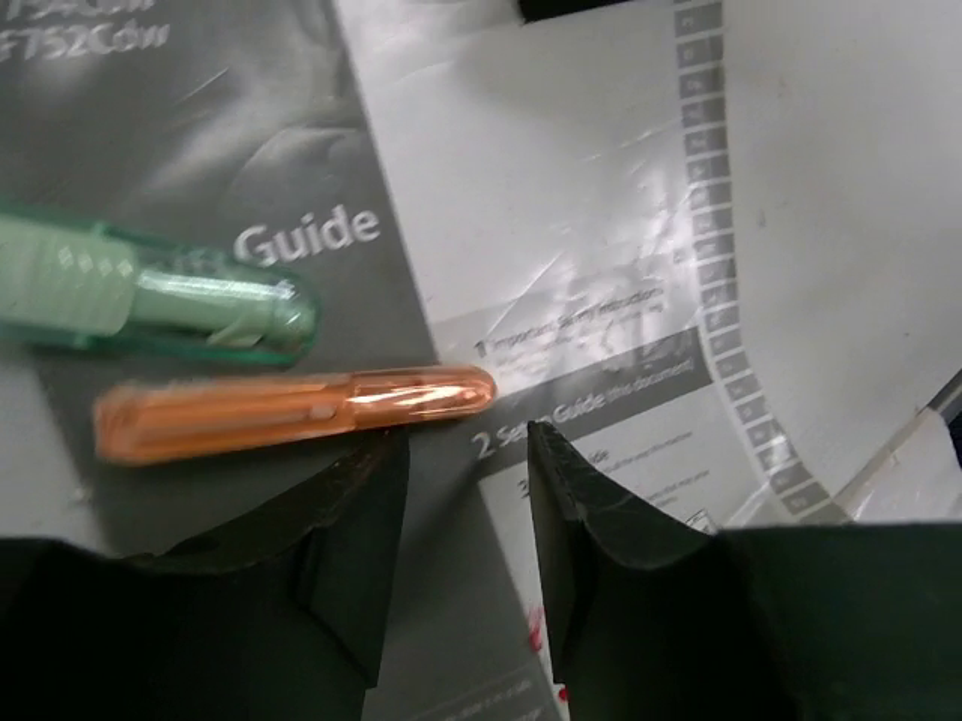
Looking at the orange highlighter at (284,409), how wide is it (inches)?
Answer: 0.5 inches
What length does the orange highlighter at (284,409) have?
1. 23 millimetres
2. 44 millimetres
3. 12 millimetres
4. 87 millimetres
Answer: 4.
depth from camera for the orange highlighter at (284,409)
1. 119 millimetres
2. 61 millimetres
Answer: 1.
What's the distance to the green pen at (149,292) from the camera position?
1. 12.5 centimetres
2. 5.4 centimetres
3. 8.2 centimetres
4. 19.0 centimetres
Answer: 1.
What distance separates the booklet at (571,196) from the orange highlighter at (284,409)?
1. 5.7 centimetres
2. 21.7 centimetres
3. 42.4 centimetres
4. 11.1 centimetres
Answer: 4.
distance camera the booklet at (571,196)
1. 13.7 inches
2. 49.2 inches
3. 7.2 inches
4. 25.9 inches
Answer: 3.
